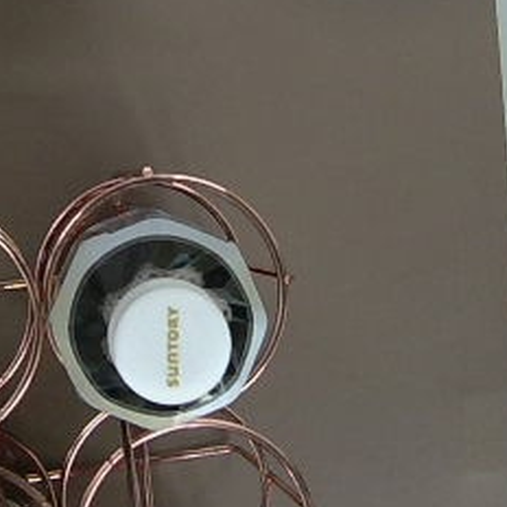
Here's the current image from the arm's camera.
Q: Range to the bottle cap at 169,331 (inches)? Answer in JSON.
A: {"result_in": 9.9}
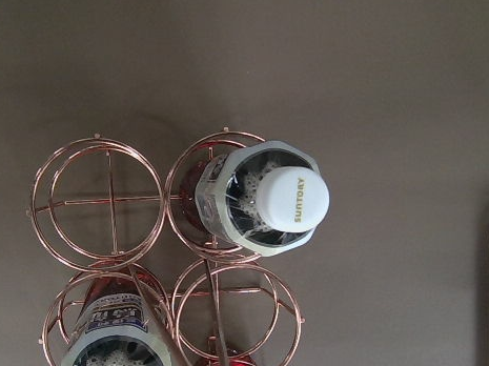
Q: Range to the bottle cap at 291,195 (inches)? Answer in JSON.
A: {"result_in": 9.0}
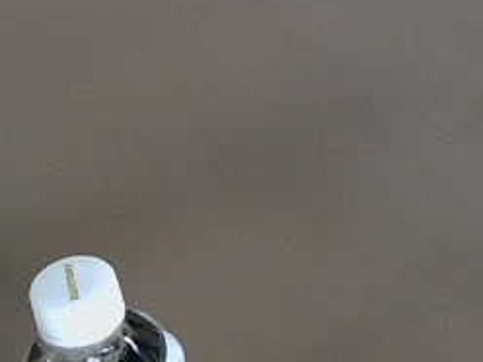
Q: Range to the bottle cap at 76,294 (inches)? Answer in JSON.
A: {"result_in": 11.8}
